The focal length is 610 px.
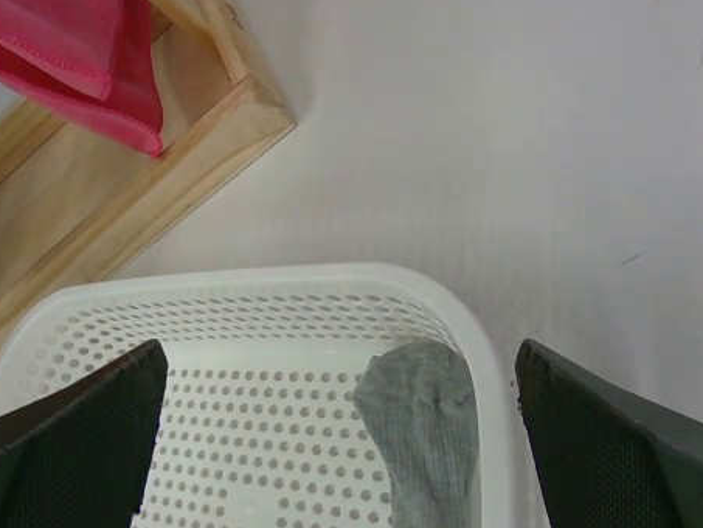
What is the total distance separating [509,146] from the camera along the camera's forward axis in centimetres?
36.6

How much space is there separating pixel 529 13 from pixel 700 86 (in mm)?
121

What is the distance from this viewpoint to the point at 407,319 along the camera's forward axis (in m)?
0.31

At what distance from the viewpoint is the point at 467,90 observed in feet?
1.30

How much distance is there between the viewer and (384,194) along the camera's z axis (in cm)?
40.0

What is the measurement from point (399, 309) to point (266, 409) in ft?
0.44

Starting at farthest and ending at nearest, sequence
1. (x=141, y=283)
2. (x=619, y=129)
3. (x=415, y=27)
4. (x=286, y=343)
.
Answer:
(x=415, y=27) → (x=286, y=343) → (x=141, y=283) → (x=619, y=129)

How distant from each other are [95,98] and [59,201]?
225 mm

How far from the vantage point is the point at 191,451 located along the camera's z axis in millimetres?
400

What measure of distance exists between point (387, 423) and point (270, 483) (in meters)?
0.10

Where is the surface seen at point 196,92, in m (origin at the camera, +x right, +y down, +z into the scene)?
(-0.137, -0.151, 0.534)

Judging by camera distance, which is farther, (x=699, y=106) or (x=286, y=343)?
(x=286, y=343)

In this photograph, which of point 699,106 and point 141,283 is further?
point 141,283

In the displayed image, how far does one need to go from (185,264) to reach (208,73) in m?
0.18

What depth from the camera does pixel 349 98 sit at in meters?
0.45

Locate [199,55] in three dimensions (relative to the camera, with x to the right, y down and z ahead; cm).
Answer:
(-13.8, -19.0, 55.1)

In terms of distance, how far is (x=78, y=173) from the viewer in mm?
591

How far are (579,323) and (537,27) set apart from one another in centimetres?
19.6

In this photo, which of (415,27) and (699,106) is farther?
(415,27)

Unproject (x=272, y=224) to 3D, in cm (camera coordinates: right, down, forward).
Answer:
(-5.8, -2.9, 44.1)

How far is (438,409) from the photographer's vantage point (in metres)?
0.31

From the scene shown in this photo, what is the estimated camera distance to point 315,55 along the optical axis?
1.581 feet

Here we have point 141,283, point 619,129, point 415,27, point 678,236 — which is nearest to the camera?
point 678,236
